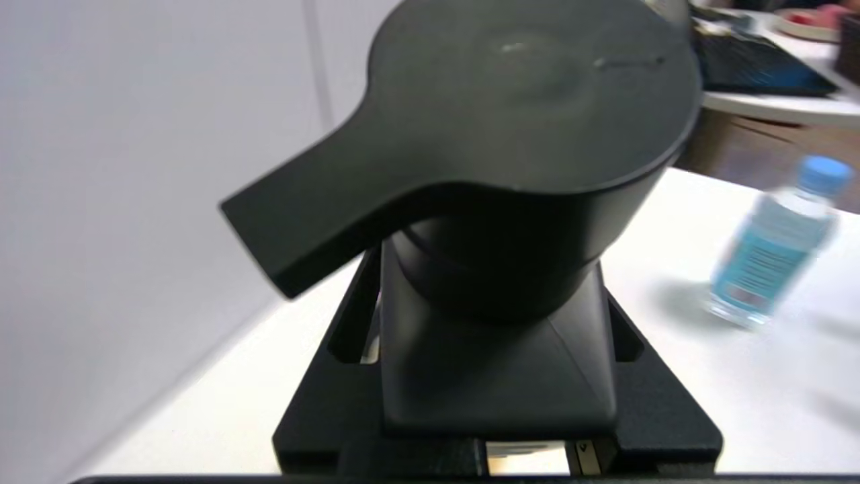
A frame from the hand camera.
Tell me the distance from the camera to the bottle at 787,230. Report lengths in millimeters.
372

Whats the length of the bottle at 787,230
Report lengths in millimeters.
172

